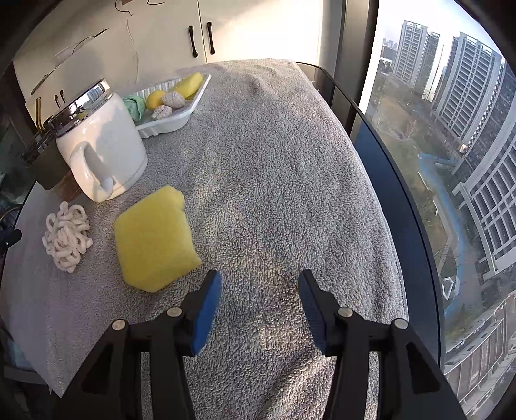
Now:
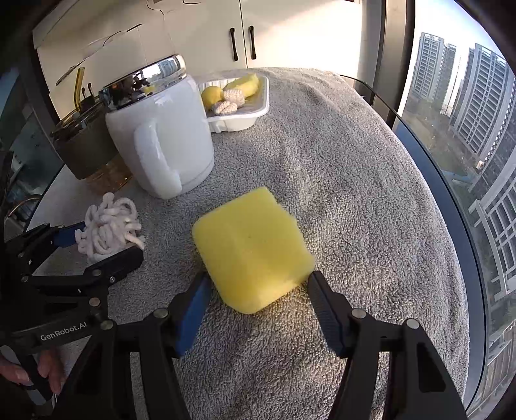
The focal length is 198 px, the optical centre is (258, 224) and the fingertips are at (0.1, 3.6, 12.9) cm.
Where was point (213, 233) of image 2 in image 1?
[122, 230]
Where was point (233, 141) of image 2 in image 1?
[165, 142]
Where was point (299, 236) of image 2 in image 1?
[185, 229]
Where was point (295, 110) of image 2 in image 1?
[230, 104]
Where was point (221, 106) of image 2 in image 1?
[156, 111]
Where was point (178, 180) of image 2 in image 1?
[110, 187]
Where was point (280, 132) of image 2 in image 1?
[207, 128]
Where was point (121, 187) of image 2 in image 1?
[77, 193]
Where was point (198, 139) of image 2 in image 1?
[127, 148]
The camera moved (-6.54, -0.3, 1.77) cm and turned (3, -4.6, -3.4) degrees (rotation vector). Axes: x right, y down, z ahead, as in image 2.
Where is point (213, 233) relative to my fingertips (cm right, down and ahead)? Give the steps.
Same point in image 1: (122, 230)
Lens distortion: too large to triangulate
Estimated depth ≈ 11.5 cm
Right of the camera = (x − centre x) × depth ÷ focal length = (213 − 258) × 11.5 ÷ 198 = -2.6 cm
Down from the camera = (y − centre y) × depth ÷ focal length = (233 − 224) × 11.5 ÷ 198 = 0.5 cm
From the fingertips = (right, down, depth) − fingertips = (-2.6, 0.5, 11.5) − (0.1, 3.6, 12.9) = (-2.7, -3.1, -1.4) cm
Between the fingers? no
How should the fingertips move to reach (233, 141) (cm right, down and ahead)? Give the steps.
Same point in image 1: (165, 142)
Lens distortion: too large to triangulate
Estimated depth ≈ 21.6 cm
Right of the camera ≈ -3.0 cm
Down from the camera ≈ -9.7 cm
From the fingertips = (right, down, depth) − fingertips = (-3.0, -9.7, 21.6) − (0.1, 3.6, 12.9) = (-3.1, -13.3, 8.7) cm
Between the fingers? no
